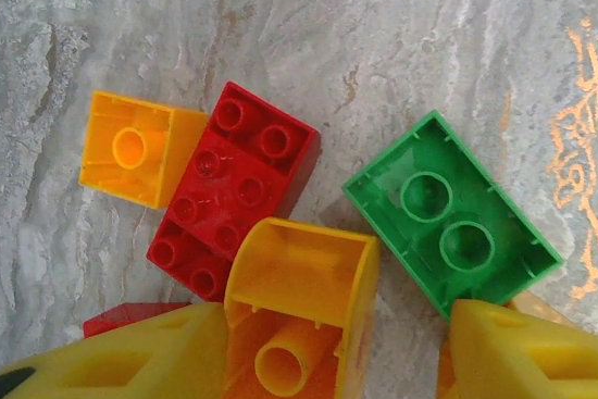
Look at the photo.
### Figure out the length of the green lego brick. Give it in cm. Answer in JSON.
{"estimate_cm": 4.7}

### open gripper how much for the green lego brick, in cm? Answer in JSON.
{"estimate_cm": 3.1}

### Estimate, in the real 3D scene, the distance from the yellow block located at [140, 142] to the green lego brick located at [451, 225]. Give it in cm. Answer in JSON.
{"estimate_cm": 10.0}

